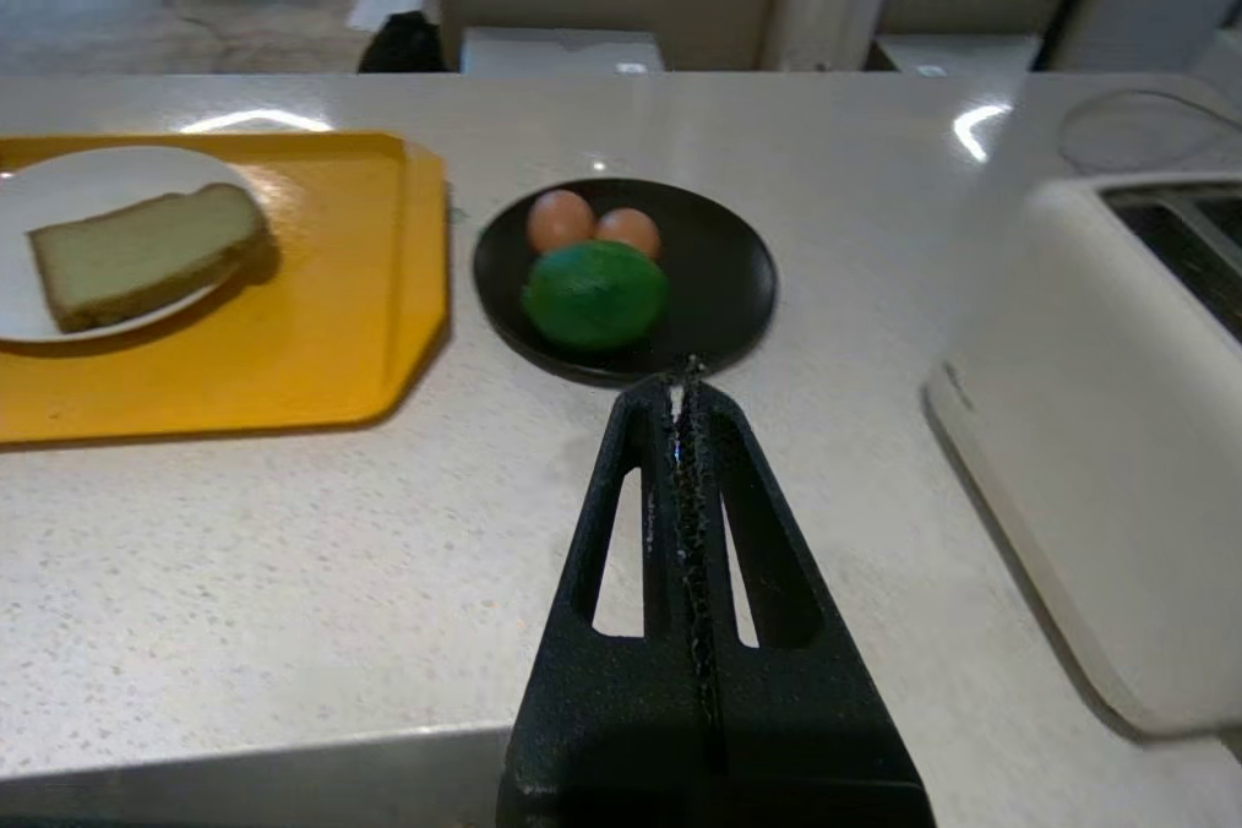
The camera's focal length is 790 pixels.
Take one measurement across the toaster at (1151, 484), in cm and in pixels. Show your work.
Real size ≈ 25.5 cm
Edge pixels: (1151, 174), (1151, 736)
Size in pixels = 736 - 174 = 562 px
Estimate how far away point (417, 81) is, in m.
0.698
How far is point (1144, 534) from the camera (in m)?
0.328
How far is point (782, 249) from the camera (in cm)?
57.6
